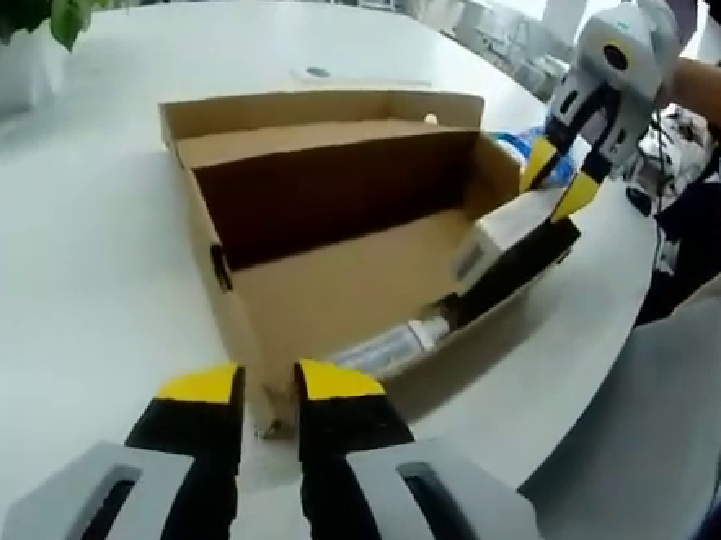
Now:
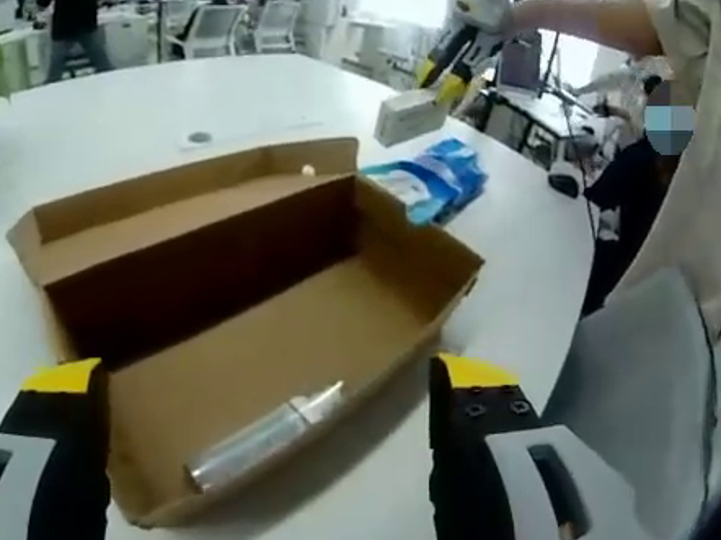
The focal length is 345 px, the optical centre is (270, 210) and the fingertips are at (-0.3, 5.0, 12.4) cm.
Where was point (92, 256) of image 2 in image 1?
[237, 152]
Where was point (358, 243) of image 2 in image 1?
[465, 198]
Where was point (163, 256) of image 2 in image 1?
[302, 166]
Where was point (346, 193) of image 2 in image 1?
[466, 147]
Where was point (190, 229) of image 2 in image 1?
[331, 143]
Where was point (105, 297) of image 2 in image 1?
[247, 193]
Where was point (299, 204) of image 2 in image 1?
[425, 146]
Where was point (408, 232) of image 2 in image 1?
[517, 193]
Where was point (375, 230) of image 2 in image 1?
[484, 188]
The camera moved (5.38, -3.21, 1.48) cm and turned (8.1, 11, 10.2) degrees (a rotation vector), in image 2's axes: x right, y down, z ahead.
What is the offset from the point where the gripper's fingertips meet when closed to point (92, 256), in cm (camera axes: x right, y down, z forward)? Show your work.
In image 1: (237, 152)
Lens distortion: too large to triangulate
Depth ≈ 21.9 cm
Right of the camera ≈ -12.6 cm
Down from the camera ≈ 3.3 cm
Offset = (right, down, depth) - fingertips = (-12.6, 3.3, 21.9) - (-0.3, 5.0, 12.4) = (-12.3, -1.7, 9.5) cm
Between the fingers? no
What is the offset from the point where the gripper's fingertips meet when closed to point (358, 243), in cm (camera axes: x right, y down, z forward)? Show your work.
In image 1: (465, 198)
Lens distortion: too large to triangulate
Depth ≈ 35.2 cm
Right of the camera ≈ 9.2 cm
Down from the camera ≈ 3.5 cm
Offset = (right, down, depth) - fingertips = (9.2, 3.5, 35.2) - (-0.3, 5.0, 12.4) = (9.5, -1.5, 22.8) cm
Between the fingers? no
